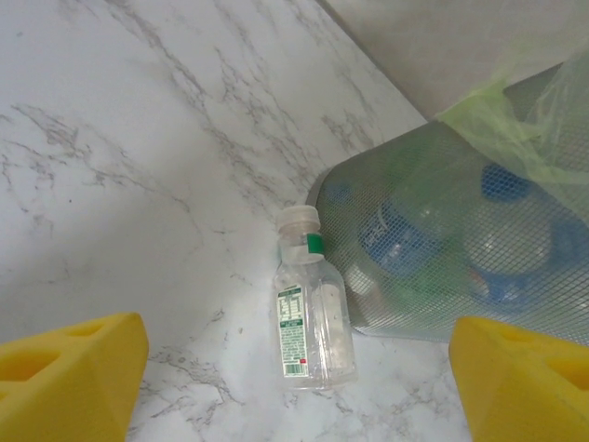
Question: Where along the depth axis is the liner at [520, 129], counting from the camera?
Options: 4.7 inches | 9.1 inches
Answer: 9.1 inches

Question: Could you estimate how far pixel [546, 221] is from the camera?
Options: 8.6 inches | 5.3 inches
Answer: 8.6 inches

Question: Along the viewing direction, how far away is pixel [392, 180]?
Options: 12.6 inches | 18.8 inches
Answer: 12.6 inches

